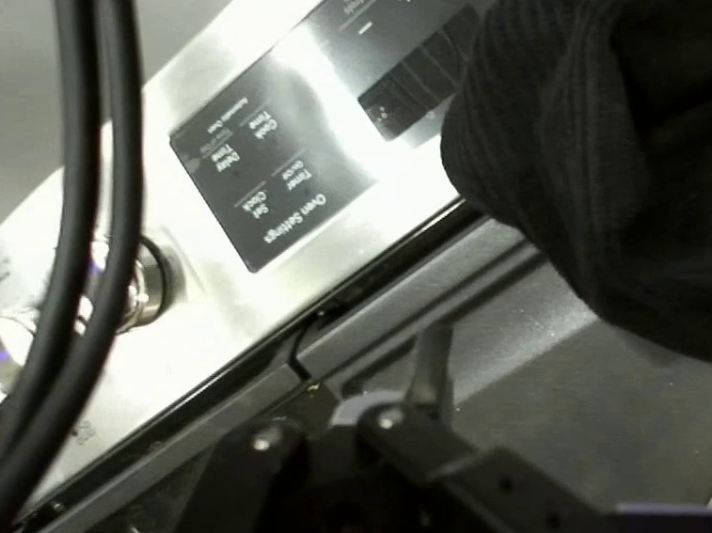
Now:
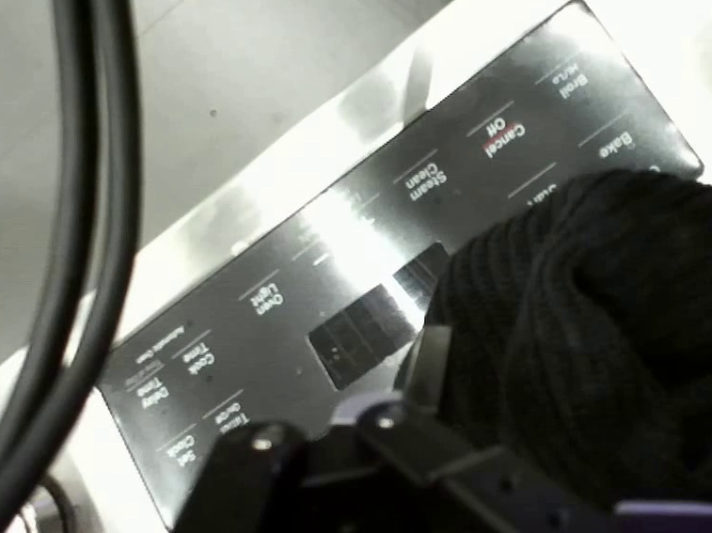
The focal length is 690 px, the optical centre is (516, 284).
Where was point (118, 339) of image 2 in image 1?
[190, 112]
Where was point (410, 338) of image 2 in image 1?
[451, 92]
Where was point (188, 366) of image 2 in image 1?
[254, 132]
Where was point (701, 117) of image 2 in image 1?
out of view
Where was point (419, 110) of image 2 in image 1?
out of view
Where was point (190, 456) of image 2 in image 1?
[264, 208]
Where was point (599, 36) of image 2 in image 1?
out of view
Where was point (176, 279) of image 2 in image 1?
[235, 55]
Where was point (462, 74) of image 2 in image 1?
out of view
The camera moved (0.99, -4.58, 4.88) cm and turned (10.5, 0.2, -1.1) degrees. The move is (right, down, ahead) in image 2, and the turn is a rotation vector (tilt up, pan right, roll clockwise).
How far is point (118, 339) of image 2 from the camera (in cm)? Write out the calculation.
In image 1: (190, 112)
Lens distortion: small
Without the rotation = (190, 112) rotated by (-10.5, -0.2, 1.1) degrees = (199, 236)
Disparity in y = 236 - 339 = -103 px
Pixels from centre = 236 - 284 = -48 px
Depth = (focal length * move down - pixels from centre * move ahead) / disparity = (690 * (-4.58) - (-48) * 4.88) / (-103) = (-3160.2 - (-234.24)) / (-103) = -2925.96 / (-103) = 28.4 cm
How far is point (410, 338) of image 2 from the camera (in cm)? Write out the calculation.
In image 1: (451, 92)
Lens distortion: small
Without the rotation = (451, 92) rotated by (-10.5, -0.2, 1.1) degrees = (453, 222)
Disparity in y = 222 - 338 = -116 px
Pixels from centre = 222 - 284 = -62 px
Depth = (focal length * move down - pixels from centre * move ahead) / disparity = (690 * (-4.58) - (-62) * 4.88) / (-116) = (-3160.2 - (-302.56)) / (-116) = -2857.64 / (-116) = 24.6 cm
